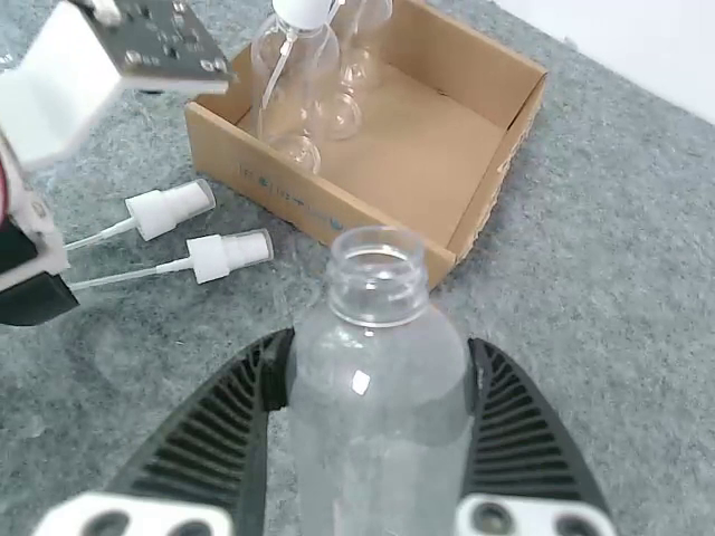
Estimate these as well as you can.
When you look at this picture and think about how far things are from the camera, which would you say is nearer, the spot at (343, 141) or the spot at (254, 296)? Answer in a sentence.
The spot at (254, 296) is the nearer one.
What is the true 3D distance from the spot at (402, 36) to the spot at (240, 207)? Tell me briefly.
162 millimetres
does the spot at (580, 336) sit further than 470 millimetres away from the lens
No
